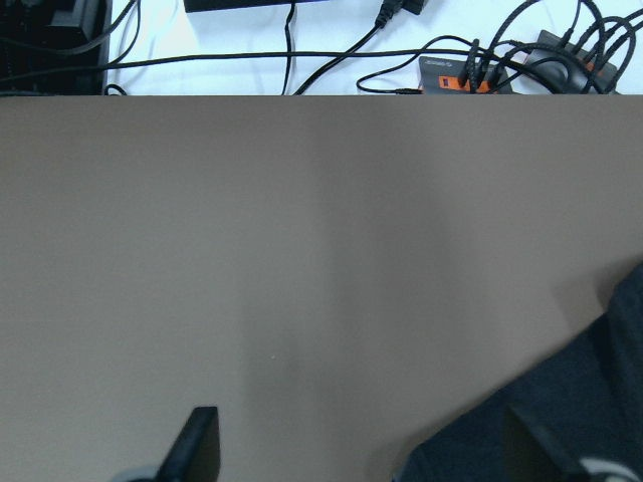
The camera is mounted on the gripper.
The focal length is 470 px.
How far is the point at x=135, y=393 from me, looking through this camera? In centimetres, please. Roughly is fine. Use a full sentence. The point at x=135, y=393 sits 29 cm from the camera.
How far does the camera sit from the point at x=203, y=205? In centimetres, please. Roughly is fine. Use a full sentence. The range from the camera to the point at x=203, y=205 is 35 cm.
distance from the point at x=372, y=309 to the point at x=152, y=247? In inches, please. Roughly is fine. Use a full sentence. The point at x=372, y=309 and the point at x=152, y=247 sit about 6 in from each other.
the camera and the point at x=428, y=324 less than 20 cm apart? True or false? false
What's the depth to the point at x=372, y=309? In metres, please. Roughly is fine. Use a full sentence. Looking through the camera, the point at x=372, y=309 is about 0.31 m away.
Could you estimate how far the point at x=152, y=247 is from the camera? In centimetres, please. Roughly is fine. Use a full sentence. The point at x=152, y=247 is at a depth of 33 cm.
